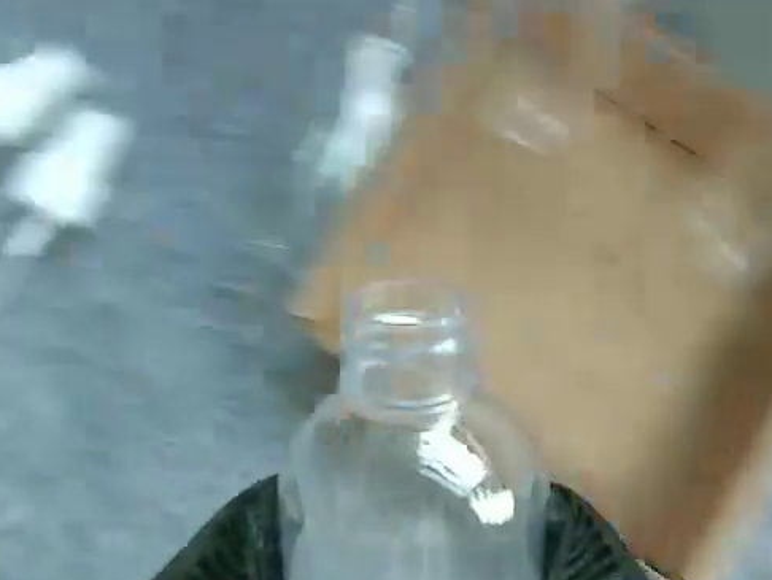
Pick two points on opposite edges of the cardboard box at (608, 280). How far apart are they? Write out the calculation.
Actual size ≈ 13.5 cm
Edges: (518, 413), (738, 92)
Size in the image = √((738 − 518)² + (413 − 92)²) = 389 px
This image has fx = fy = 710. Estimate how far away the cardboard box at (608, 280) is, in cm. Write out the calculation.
Depth = focal length × actual size / size in the image = 710 × 13.5 / 389 = 24.6 cm
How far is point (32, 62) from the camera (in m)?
0.259
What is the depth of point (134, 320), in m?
0.254
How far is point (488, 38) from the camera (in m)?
0.239
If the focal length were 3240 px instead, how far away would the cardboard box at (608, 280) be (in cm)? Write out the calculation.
Depth = focal length × actual size / size in the image = 3240 × 13.5 / 389 = 112.4 cm
